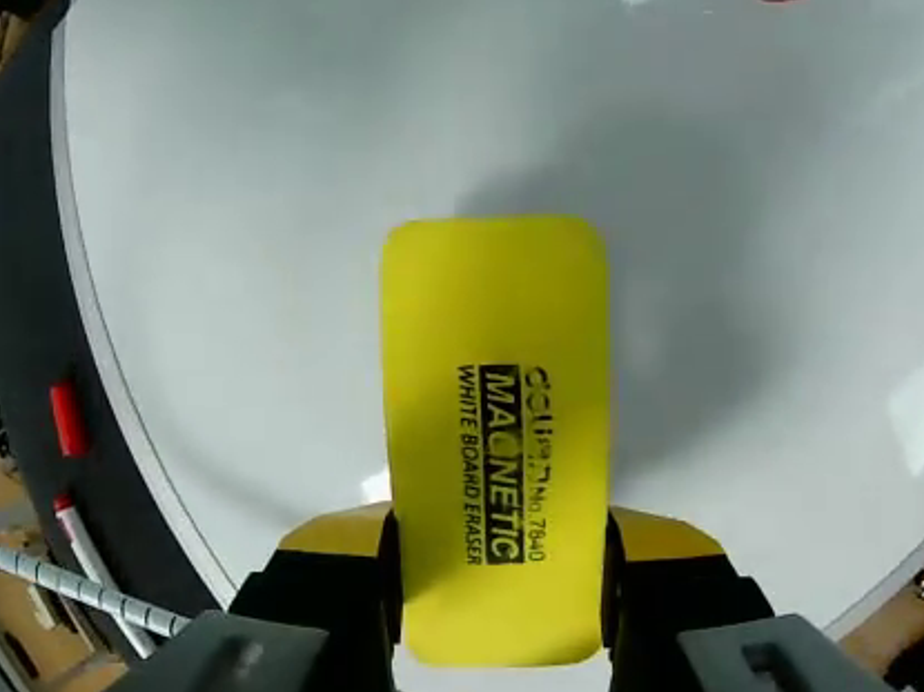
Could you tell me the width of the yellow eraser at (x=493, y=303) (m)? About 0.043 m, judging by the image.
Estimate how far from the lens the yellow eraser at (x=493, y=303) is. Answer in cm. The depth is 8.9 cm.
